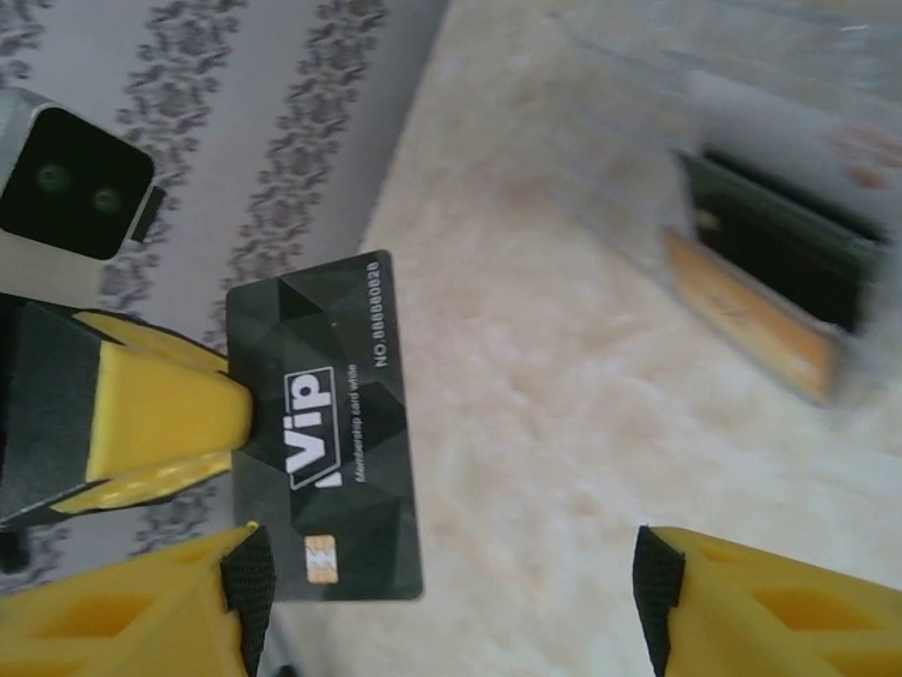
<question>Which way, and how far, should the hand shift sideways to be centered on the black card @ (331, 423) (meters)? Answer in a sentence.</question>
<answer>The horizontal offset in the image from the tool tip to the black card @ (331, 423) is 0.031 m to the left.</answer>
